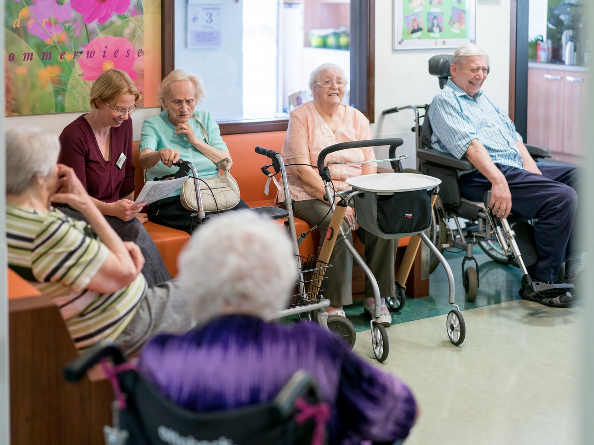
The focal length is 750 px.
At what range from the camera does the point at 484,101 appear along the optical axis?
4562 mm

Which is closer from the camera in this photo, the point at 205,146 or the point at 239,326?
the point at 239,326

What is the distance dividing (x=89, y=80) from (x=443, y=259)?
2062 mm

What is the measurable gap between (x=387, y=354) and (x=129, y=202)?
1321 mm

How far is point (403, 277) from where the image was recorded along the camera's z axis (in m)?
3.98

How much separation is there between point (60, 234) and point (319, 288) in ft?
5.57

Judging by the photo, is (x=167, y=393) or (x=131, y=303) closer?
(x=167, y=393)

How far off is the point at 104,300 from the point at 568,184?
10.4ft

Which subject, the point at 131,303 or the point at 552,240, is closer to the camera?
the point at 131,303

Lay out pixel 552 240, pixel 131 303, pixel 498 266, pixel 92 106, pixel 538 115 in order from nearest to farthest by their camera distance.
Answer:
pixel 131 303
pixel 92 106
pixel 552 240
pixel 498 266
pixel 538 115

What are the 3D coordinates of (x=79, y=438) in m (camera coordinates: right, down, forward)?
(-0.58, 0.58, 2.00)

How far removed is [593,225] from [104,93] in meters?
2.41

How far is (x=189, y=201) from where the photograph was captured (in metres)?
3.54

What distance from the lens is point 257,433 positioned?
4.14 ft

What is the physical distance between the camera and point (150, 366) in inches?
53.6

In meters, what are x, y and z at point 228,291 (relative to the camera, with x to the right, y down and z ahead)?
(-0.12, 0.13, 1.36)

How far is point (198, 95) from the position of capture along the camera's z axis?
395 cm

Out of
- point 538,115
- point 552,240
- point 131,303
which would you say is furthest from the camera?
point 538,115

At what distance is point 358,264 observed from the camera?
13.2 feet

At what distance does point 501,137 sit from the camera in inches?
175

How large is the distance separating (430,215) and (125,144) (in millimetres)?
1460

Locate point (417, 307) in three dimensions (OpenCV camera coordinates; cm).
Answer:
(67, 47, 414)

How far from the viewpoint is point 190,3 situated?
425cm
